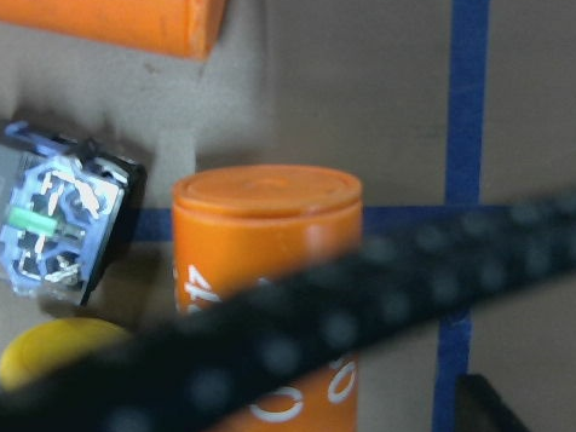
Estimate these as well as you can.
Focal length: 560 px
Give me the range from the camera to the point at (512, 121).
15.8cm
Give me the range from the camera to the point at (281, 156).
15.8cm
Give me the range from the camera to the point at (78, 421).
10.9cm
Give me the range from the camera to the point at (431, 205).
16.4cm
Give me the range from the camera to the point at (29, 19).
11.6cm
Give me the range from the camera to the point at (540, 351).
17.7cm
